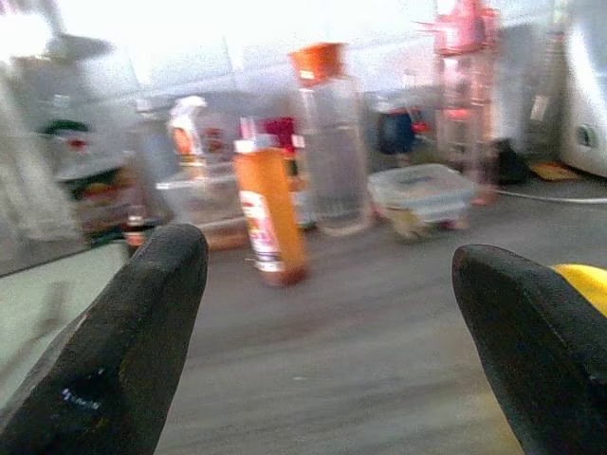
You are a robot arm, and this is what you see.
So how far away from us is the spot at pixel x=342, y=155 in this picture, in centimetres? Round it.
50 cm, roughly.
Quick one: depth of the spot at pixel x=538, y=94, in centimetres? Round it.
I'd estimate 61 cm.
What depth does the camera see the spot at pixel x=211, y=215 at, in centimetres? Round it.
Depth: 54 cm.
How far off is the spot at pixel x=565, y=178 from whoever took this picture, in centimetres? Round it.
Depth: 56 cm.
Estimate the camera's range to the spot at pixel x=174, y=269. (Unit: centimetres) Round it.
I'd estimate 8 cm.
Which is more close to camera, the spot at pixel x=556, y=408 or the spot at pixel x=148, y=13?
The spot at pixel x=556, y=408.
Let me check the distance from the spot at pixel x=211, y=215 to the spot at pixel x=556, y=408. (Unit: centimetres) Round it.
Roughly 51 cm.
